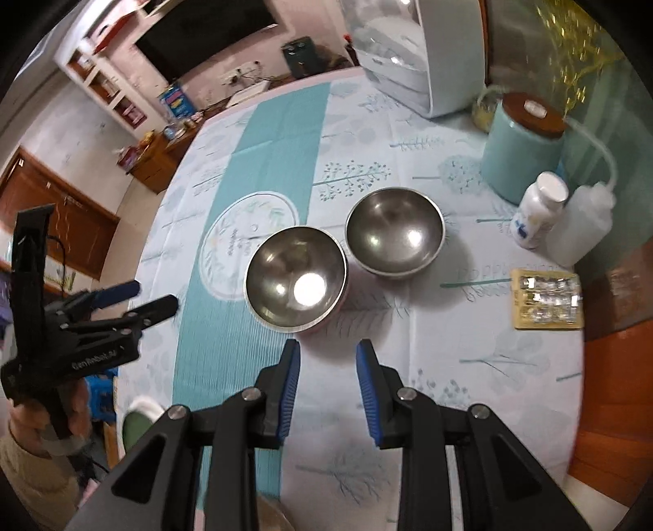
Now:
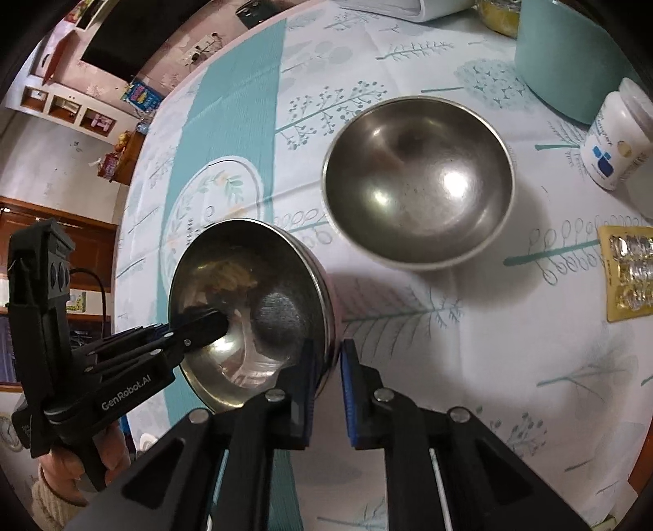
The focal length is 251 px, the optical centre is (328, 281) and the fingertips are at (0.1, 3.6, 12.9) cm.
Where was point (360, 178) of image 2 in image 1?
[365, 228]
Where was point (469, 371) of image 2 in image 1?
[414, 347]
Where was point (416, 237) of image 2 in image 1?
[389, 262]
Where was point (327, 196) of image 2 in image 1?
[347, 235]
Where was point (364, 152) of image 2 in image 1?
[369, 214]
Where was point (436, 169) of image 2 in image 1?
[406, 230]
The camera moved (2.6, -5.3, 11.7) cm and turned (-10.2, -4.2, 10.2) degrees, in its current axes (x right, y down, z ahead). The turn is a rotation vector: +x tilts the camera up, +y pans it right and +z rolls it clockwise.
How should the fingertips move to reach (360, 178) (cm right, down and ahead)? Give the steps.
Match in image 1: (365, 228)
Lens distortion: too large to triangulate
Depth ≈ 14.3 cm
Right of the camera ≈ 2.0 cm
Down from the camera ≈ -6.3 cm
From the fingertips = (right, down, depth) - fingertips = (2.0, -6.3, 14.3) - (0.1, 3.6, 12.9) = (1.9, -9.9, 1.4) cm
Between the fingers? no
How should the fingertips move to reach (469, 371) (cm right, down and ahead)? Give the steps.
Match in image 1: (414, 347)
Lens distortion: too large to triangulate
Depth ≈ 13.9 cm
Right of the camera ≈ 9.4 cm
Down from the camera ≈ 6.0 cm
From the fingertips = (right, down, depth) - fingertips = (9.4, 6.0, 13.9) - (0.1, 3.6, 12.9) = (9.3, 2.4, 1.0) cm
Between the fingers? no
